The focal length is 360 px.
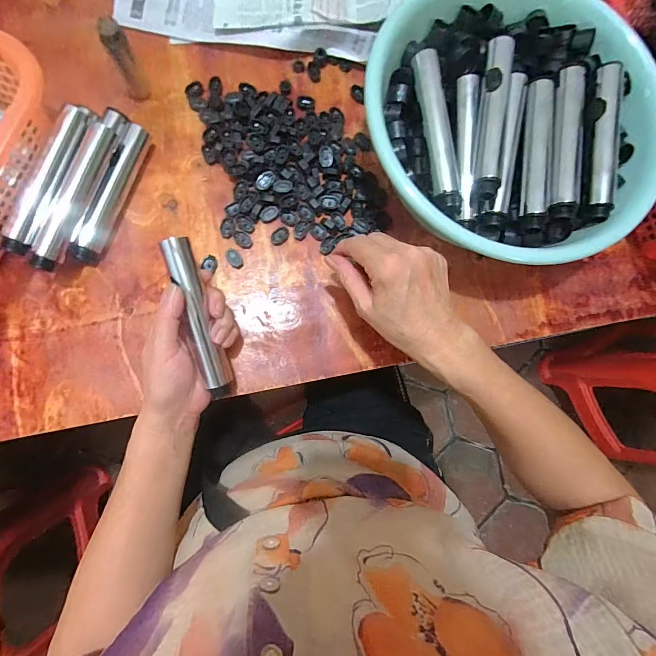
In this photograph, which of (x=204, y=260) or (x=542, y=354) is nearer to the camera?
(x=204, y=260)

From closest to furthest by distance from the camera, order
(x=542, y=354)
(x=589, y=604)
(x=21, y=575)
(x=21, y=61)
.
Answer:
(x=589, y=604), (x=21, y=61), (x=21, y=575), (x=542, y=354)

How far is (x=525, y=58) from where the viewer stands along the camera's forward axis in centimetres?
38.3

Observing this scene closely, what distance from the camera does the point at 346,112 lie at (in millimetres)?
424

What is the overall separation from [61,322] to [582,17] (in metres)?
0.619

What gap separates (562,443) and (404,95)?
0.355 metres

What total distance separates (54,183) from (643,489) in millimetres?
1602

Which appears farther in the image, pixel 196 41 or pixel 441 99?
pixel 196 41

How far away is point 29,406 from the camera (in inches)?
13.92

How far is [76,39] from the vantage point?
39.7 centimetres

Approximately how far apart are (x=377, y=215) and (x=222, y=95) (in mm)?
220

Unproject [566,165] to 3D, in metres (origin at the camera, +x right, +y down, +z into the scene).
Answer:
(0.228, -0.156, 0.344)

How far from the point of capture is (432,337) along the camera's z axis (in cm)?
29.1

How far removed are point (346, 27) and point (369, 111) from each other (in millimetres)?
165

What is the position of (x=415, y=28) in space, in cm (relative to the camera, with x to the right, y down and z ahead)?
(8.8, -30.1, 36.2)

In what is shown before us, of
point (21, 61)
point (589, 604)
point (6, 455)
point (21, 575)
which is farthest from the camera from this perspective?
point (6, 455)

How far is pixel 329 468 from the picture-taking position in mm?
375

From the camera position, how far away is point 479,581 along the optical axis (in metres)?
0.213

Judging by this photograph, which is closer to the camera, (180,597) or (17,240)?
(180,597)

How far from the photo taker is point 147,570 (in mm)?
316

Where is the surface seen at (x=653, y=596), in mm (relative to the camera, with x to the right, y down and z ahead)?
(194, 160, 214)

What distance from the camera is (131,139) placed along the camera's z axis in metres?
0.370

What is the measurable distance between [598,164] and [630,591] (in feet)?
1.161
